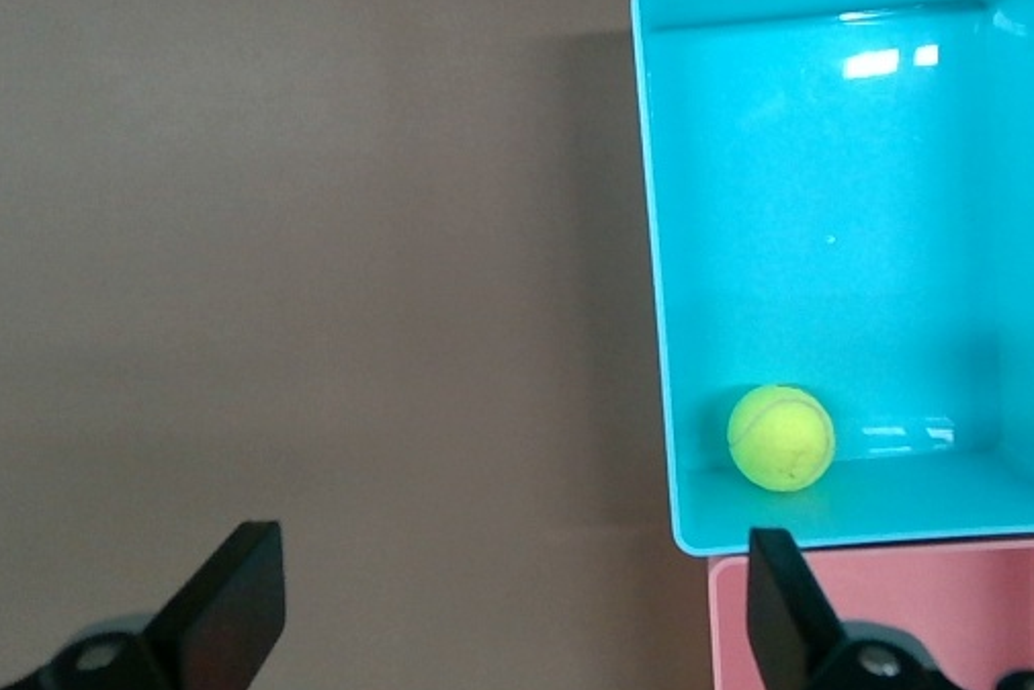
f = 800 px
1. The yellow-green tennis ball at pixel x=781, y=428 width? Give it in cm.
6.5 cm
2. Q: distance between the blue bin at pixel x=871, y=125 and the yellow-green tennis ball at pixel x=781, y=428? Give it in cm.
20.4 cm
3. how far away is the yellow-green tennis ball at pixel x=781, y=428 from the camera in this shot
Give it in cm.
48.2 cm
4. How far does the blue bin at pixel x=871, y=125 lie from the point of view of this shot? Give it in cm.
51.4 cm
